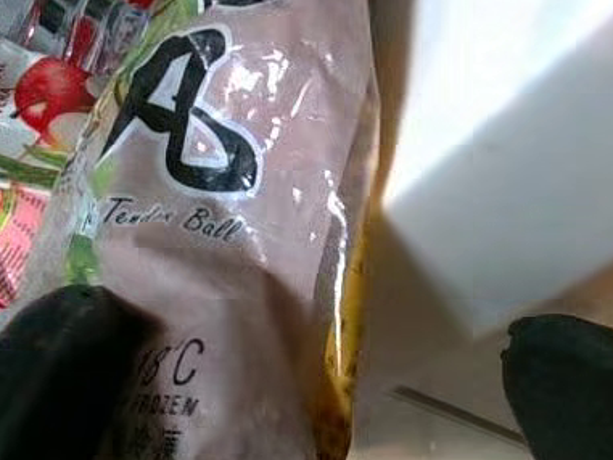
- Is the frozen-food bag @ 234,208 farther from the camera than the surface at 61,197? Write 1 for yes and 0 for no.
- 0
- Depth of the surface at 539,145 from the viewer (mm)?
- Close to 83 mm.
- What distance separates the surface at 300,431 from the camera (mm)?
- Its depth is about 82 mm.
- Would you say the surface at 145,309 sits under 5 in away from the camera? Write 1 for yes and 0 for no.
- 1
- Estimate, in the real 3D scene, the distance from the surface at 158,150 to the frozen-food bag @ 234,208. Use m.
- That's roughly 0.019 m.
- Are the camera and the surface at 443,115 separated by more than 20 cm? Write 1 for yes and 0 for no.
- 0
